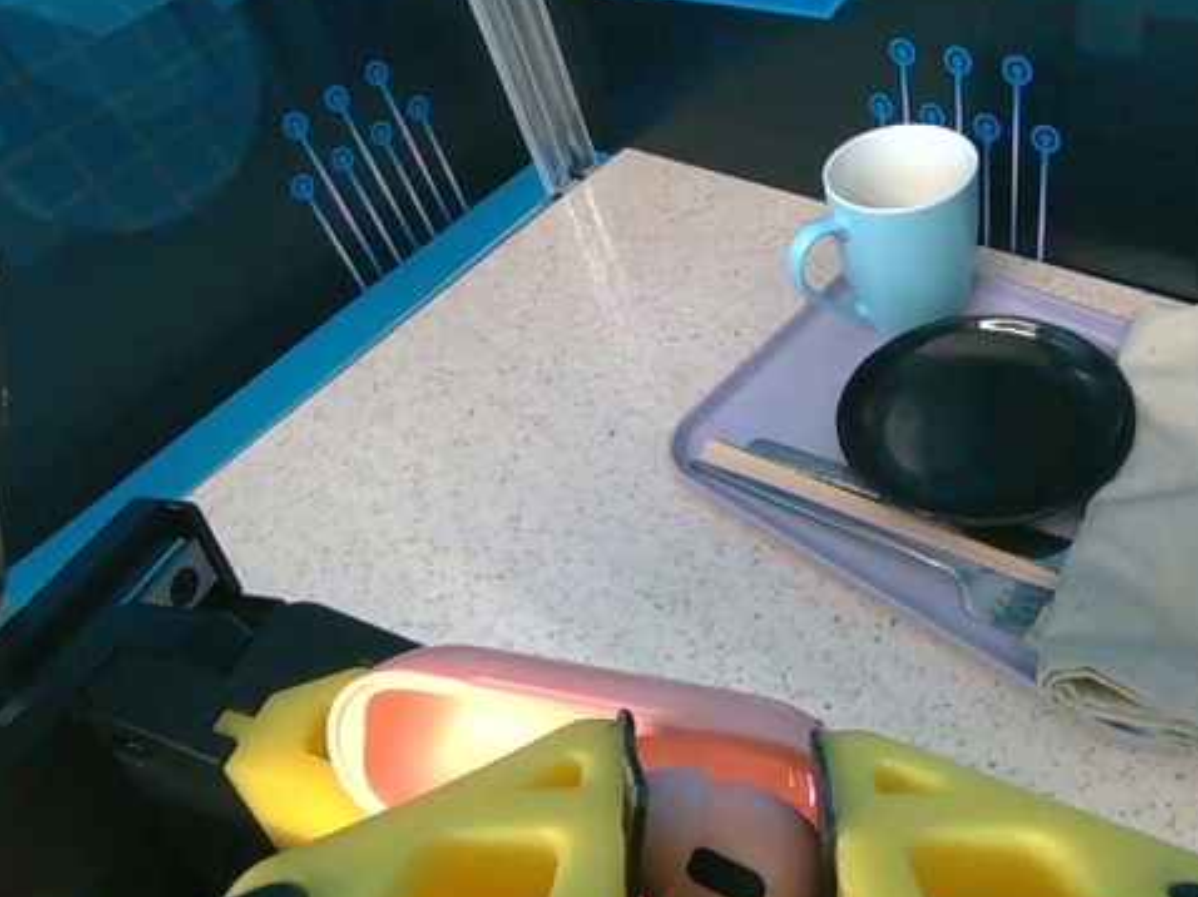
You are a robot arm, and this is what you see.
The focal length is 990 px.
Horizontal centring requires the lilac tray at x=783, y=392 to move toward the left.
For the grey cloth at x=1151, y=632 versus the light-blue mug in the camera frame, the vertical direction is down.
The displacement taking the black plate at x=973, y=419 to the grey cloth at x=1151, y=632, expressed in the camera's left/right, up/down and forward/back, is 4 cm right, 9 cm down and 12 cm back.
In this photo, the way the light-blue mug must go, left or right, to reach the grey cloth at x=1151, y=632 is right.
